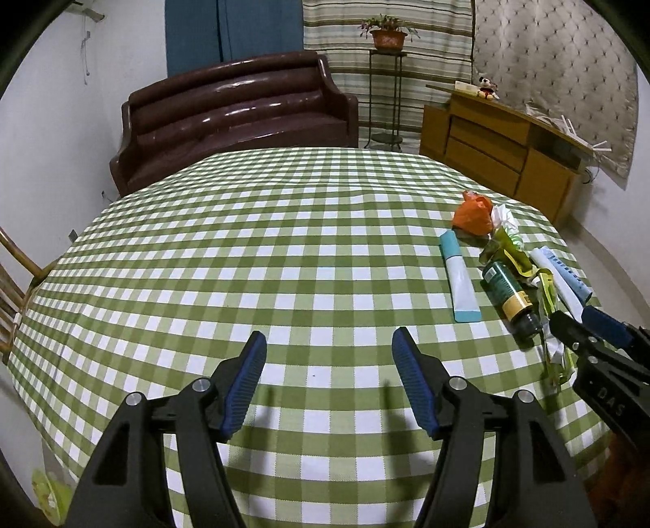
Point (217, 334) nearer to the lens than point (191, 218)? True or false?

true

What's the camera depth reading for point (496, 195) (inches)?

about 12.8 in

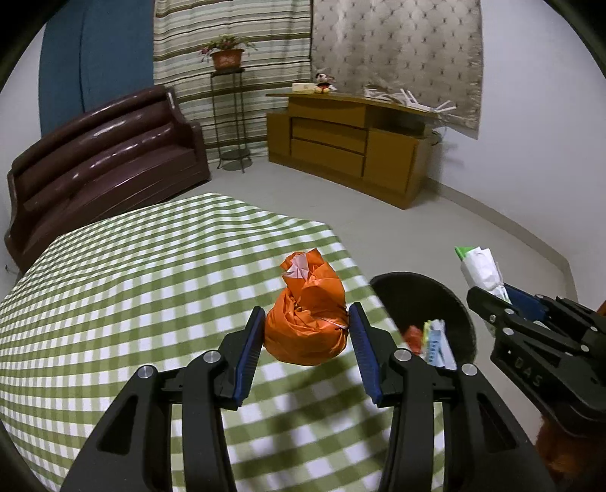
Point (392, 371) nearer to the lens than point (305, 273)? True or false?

true

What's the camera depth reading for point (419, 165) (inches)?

about 51.9 in

